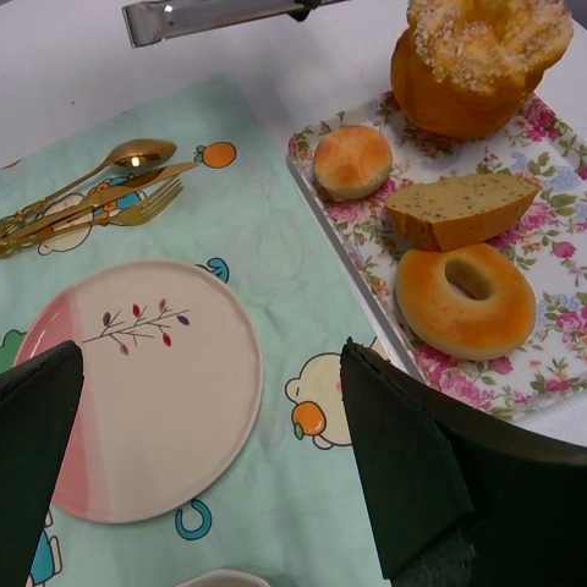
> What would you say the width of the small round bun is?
6.4 cm.
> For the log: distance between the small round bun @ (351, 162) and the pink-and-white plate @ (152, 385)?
24.0 cm.
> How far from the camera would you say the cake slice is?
33.3 cm.
